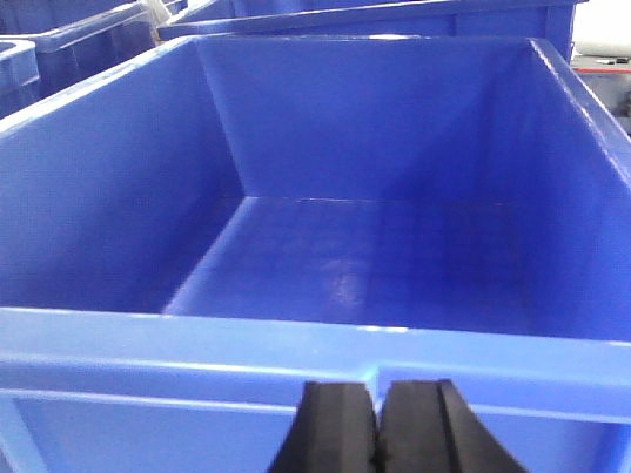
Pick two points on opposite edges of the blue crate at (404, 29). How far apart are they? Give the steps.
True span ~ 46.9 cm
Edge pixels: (160, 29), (571, 29)
Span in pixels = 571 - 160 = 411 px
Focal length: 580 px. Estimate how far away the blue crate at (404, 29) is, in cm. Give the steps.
Distance from the camera = focal length * true span / span in pixels = 580 * 46.9 / 411 = 66.2 cm
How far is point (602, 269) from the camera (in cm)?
29.8
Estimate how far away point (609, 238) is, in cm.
28.9
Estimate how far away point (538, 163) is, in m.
0.463
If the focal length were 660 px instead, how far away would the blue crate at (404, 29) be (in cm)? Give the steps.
Distance from the camera = focal length * true span / span in pixels = 660 * 46.9 / 411 = 75.3 cm
